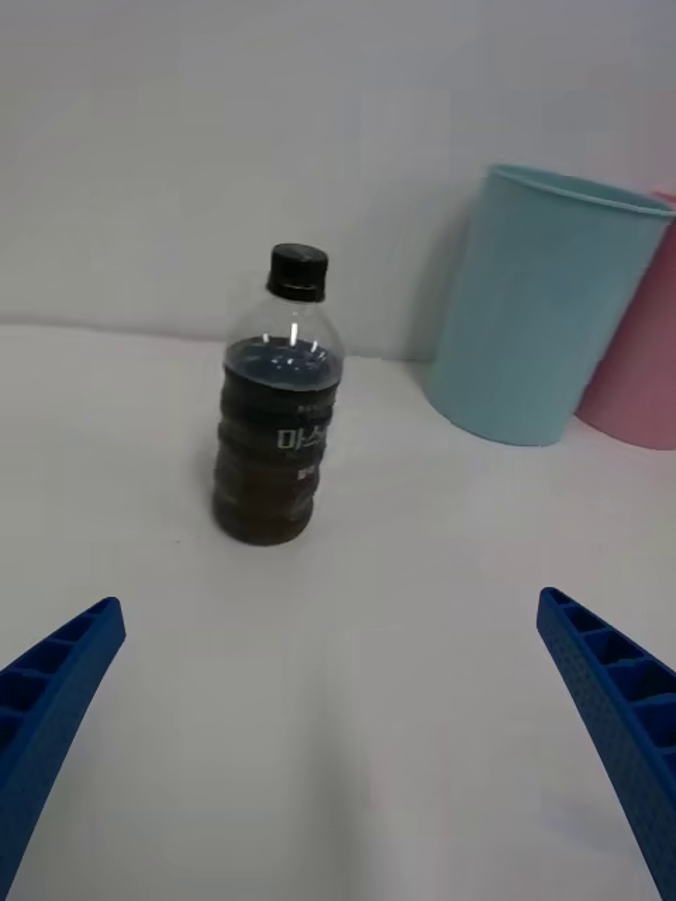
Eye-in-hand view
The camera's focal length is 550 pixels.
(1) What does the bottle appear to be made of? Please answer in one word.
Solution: Plastic
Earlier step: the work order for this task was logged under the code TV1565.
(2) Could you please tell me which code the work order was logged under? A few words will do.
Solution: Code TV1565
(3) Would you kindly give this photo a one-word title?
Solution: Bottle
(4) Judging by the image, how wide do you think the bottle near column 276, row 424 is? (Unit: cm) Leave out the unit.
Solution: 6.4
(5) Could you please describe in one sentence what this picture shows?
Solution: A dark drink bottle with a black cap stands on a white surface near a light blue bin and a pink one, with two blue gripper fingers in the foreground.
